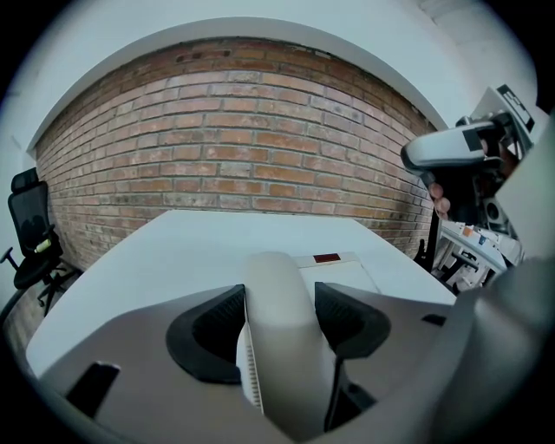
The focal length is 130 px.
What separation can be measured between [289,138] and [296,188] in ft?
0.614

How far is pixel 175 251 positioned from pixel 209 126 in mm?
412

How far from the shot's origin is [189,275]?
0.647 feet

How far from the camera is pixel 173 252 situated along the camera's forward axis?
9.37 inches

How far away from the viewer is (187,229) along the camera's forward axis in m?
0.333

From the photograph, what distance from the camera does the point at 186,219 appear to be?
0.383 meters

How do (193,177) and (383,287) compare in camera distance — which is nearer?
(383,287)

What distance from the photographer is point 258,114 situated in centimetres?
37.4

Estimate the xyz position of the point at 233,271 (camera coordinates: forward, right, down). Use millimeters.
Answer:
(225, -84, 94)

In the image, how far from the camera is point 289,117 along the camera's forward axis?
390mm

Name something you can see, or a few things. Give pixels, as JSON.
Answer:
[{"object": "handset", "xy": [282, 329]}]

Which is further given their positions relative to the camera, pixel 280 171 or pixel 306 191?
pixel 306 191

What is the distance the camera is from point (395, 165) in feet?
1.678

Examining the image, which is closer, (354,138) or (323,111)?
(323,111)

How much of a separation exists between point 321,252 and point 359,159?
45.2 cm

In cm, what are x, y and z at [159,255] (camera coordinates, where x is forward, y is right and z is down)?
(21.9, -25.9, 7.4)

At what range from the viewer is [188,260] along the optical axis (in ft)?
0.749

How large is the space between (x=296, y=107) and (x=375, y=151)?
395 mm
